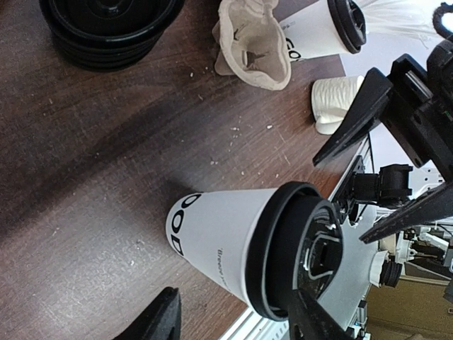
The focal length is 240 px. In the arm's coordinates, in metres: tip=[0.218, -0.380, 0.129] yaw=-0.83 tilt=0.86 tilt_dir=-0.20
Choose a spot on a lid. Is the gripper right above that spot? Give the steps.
Lid: at (348, 18)
Where the gripper would land: (134, 244)
Offset right in the picture ≈ 0.176 m
Offset up in the picture ≈ 0.244 m
Picture right, in the arm's axes = (cos(yaw), sin(yaw)) = (cos(-0.83), sin(-0.83)) = (0.675, -0.738)
Picture up, in the arm's axes = (-sin(yaw), cos(yaw)) = (0.738, 0.675)
Move = offset right × picture right + offset up × picture up = 0.176 × (0.675, -0.738) + 0.244 × (0.738, 0.675) = (0.299, 0.035) m
Target = tip + move = (0.218, -0.380) + (0.299, 0.035) = (0.517, -0.345) m
Length of the move = √(0.299² + 0.035²) = 0.301 m
Lined up (within 0.02 m)? 0.301 ≥ 0.02, so no
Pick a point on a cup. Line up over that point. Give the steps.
Cup: at (265, 244)
Where the gripper would land: (134, 244)
Offset right in the picture ≈ 0.021 m
Offset up in the picture ≈ 0.021 m
Picture right, in the arm's axes = (cos(yaw), sin(yaw)) = (cos(-0.83), sin(-0.83)) = (0.675, -0.738)
Picture up, in the arm's axes = (-sin(yaw), cos(yaw)) = (0.738, 0.675)
Move = offset right × picture right + offset up × picture up = 0.021 × (0.675, -0.738) + 0.021 × (0.738, 0.675) = (0.030, -0.001) m
Target = tip + move = (0.218, -0.380) + (0.030, -0.001) = (0.248, -0.381) m
Length of the move = √(0.030² + (-0.001)²) = 0.030 m
Lined up before the move (within 0.02 m)? 0.030 ≥ 0.02, so no
